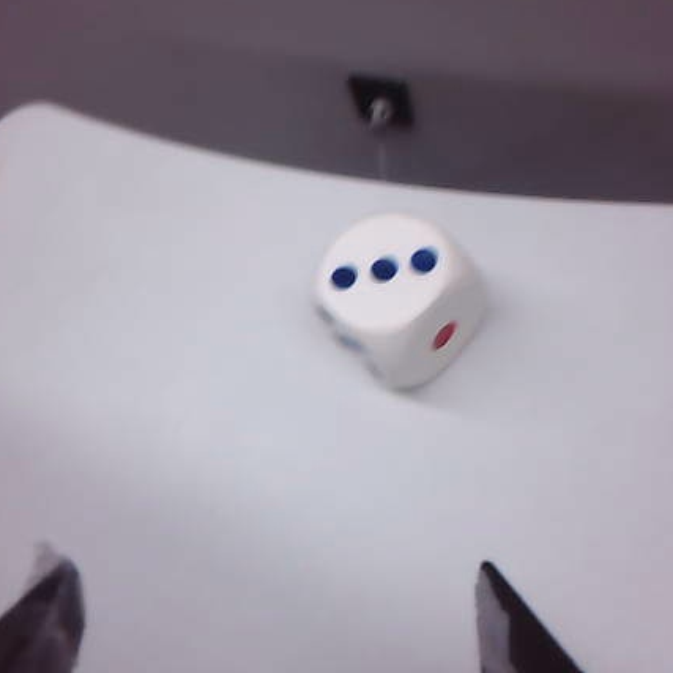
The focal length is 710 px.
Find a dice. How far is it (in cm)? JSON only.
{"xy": [401, 295], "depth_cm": 41.1}
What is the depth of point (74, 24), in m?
1.159
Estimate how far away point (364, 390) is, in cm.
48.0
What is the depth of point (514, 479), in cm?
42.8
